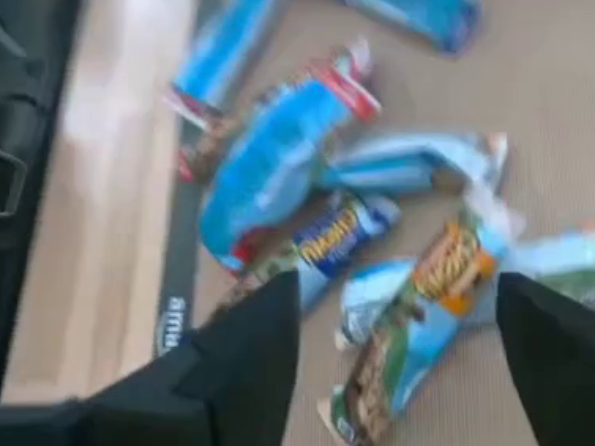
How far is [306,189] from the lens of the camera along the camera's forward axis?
0.263 metres

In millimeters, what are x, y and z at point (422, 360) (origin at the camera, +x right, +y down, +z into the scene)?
(54, 59, 215)

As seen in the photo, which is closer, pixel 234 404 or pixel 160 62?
pixel 234 404

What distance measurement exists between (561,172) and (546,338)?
0.186m

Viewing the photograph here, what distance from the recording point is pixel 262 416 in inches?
3.08

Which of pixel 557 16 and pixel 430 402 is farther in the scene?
pixel 557 16

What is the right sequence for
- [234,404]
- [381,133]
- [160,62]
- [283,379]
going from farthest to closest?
[160,62] → [381,133] → [283,379] → [234,404]

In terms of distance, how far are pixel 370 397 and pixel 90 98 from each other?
1.007ft

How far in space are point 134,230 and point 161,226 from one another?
0.068 feet

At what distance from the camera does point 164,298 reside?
1.025 feet

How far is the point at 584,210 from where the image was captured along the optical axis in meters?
0.228

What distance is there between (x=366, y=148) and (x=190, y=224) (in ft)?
0.414

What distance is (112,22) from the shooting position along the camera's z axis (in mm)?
414

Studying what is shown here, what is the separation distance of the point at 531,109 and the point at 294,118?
0.407ft

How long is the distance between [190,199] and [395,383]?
0.175 metres

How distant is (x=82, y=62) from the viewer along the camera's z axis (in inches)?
16.29

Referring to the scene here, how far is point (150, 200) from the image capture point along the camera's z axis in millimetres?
339

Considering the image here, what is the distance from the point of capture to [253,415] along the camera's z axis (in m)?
0.074

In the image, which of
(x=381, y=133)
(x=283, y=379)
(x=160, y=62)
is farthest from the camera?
(x=160, y=62)

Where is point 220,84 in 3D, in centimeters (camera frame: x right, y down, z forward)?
(-4.8, -8.8, 32.5)

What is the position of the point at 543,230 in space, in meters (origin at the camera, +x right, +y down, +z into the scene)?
(0.119, 0.004, 0.233)

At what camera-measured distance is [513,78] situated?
10.29 inches

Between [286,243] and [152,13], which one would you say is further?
[152,13]
